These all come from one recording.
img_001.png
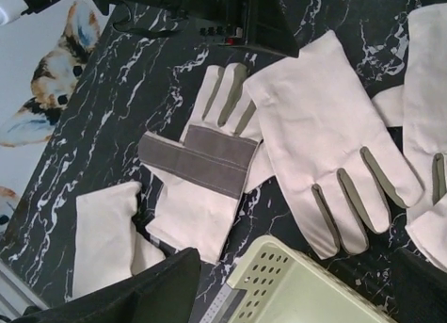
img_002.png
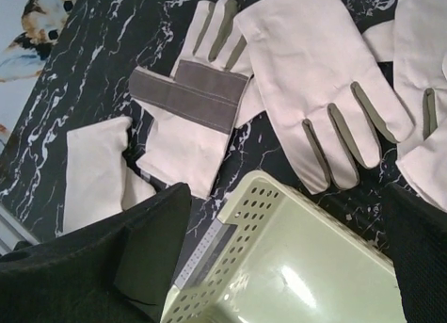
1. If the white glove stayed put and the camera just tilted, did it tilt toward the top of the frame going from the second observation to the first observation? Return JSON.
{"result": "yes"}
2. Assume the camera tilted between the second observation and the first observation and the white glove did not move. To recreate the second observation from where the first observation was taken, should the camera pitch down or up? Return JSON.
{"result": "down"}
